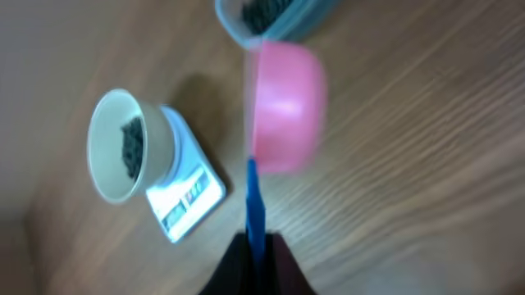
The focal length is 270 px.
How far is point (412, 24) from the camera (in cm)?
27.0
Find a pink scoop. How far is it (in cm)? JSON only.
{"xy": [289, 90], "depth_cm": 11.8}
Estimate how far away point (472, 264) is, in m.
0.24
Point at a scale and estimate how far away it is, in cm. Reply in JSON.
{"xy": [186, 196], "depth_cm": 42.4}
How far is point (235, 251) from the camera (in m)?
0.08
